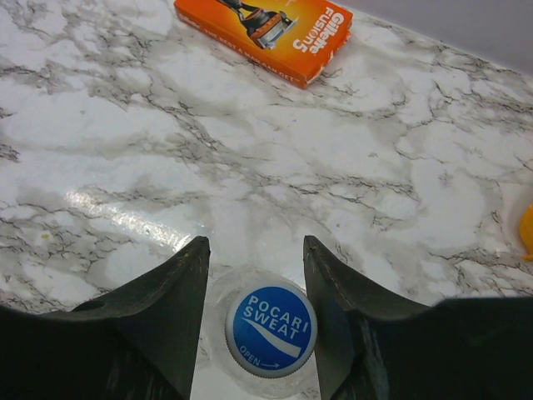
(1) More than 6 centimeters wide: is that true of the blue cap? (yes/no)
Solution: No
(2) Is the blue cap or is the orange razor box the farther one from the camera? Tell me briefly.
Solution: the orange razor box
